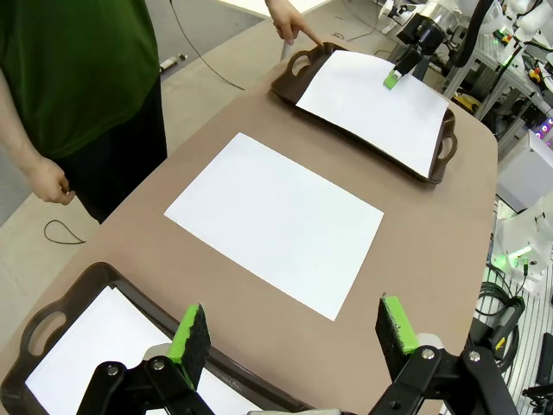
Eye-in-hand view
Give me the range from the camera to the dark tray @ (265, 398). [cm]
34.8cm.

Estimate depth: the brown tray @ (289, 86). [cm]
63.4cm.

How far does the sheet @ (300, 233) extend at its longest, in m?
0.294m.

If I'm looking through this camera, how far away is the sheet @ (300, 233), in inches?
18.8in.

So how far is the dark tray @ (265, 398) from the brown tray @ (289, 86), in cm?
58.0cm.

